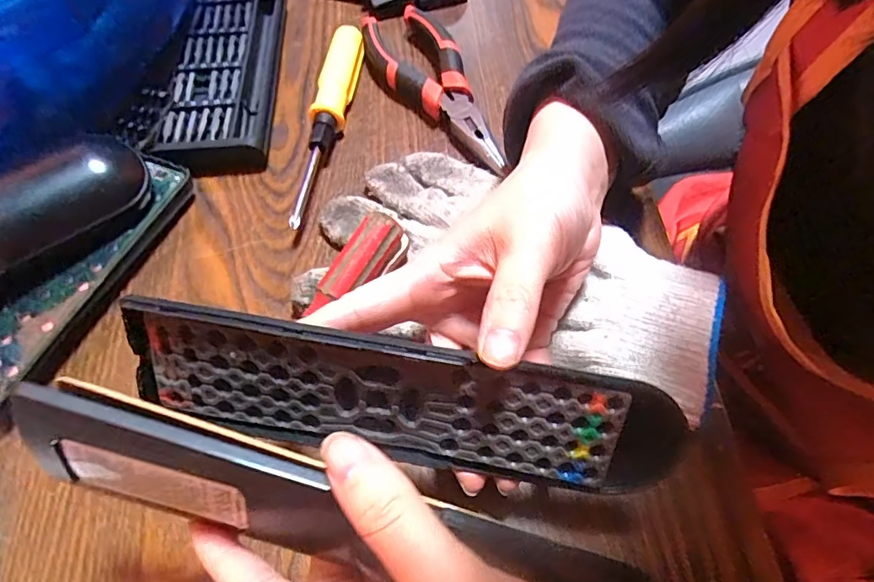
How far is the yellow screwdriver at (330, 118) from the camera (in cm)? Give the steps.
Edge pixels: (352, 26), (293, 237)
Real size across the line of sight ~ 12.9 cm
Size in the image = sqrt((352 - 293)**2 + (237 - 26)**2) = 219 px
Focal length ~ 510 px
Depth = focal length * real size / size in the image = 510 * 12.9 / 219 = 30.0 cm
